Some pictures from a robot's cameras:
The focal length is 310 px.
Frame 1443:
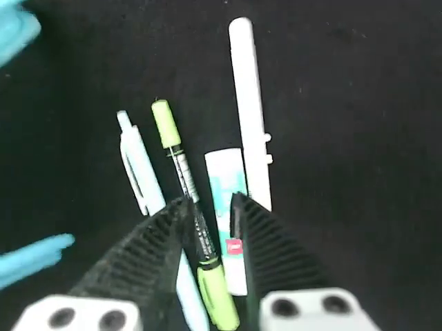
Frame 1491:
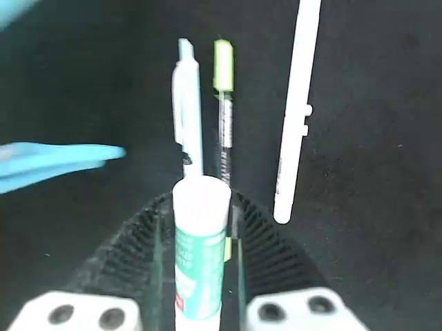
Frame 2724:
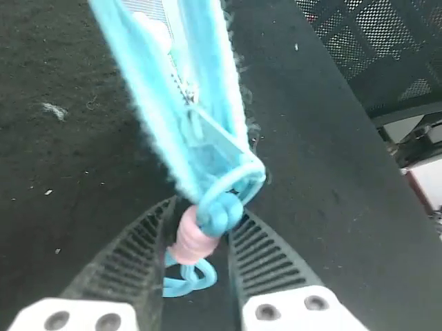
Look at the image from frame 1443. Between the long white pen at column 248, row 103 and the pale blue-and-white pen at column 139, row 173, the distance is 0.07 m.
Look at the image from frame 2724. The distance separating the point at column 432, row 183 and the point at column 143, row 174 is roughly 1.52 m.
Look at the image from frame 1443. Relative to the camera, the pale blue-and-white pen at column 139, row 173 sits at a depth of 0.17 m.
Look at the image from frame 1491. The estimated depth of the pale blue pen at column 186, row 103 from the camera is 0.19 m.
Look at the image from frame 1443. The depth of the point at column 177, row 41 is 0.18 m.
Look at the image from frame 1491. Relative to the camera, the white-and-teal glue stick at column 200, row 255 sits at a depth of 0.12 m.
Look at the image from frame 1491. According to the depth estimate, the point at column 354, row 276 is 0.24 m from the camera.
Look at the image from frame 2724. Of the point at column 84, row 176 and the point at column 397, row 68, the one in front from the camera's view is the point at column 84, row 176.
